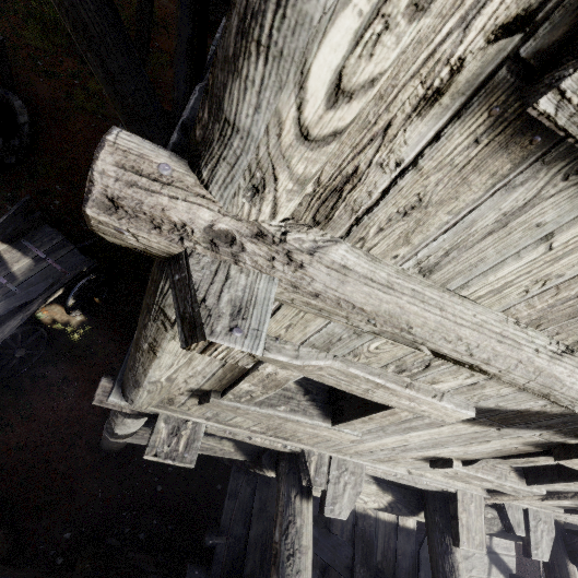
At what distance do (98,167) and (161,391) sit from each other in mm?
2154

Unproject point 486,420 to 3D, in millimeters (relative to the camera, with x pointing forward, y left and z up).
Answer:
(2271, -1321, -882)

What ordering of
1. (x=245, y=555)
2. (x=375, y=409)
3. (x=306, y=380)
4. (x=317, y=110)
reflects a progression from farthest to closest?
1. (x=245, y=555)
2. (x=306, y=380)
3. (x=375, y=409)
4. (x=317, y=110)

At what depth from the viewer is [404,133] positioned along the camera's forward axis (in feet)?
2.73

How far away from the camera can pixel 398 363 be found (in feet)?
5.86

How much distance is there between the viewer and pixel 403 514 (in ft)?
15.6

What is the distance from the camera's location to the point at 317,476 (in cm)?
357

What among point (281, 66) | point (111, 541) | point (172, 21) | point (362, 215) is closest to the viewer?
point (281, 66)

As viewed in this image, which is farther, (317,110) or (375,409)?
(375,409)

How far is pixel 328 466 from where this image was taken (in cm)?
366

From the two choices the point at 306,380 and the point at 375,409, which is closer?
the point at 375,409

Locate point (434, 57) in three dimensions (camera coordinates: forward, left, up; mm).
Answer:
(705, -281, 444)

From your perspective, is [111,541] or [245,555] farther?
[111,541]

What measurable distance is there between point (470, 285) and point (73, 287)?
8.63 metres

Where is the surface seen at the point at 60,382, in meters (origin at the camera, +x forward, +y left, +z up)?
(7.48, 4.94, -2.05)

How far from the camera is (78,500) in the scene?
6706 millimetres

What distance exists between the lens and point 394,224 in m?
1.05

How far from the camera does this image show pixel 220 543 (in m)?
5.46

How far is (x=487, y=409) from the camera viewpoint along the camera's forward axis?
2113mm

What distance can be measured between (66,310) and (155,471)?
3.98m

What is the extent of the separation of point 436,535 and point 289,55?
18.0ft

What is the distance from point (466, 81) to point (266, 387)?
187 cm

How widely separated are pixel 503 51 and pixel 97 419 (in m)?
8.81
